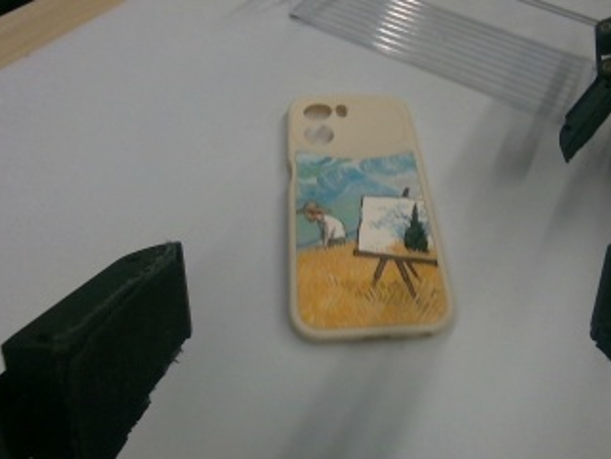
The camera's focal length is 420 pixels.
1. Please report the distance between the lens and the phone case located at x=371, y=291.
20.2 cm
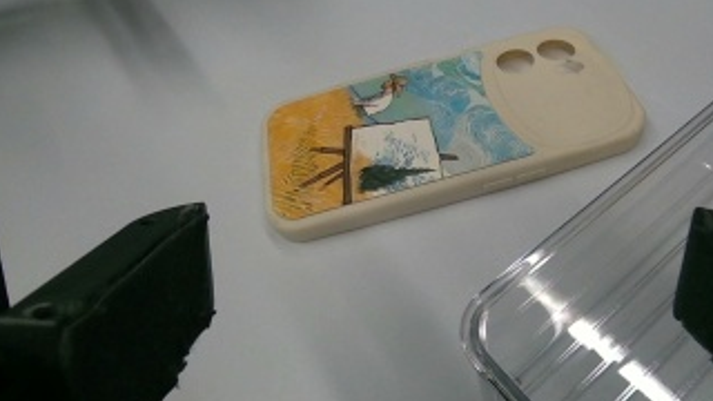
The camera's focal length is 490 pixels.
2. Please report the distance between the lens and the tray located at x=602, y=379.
15.5 cm
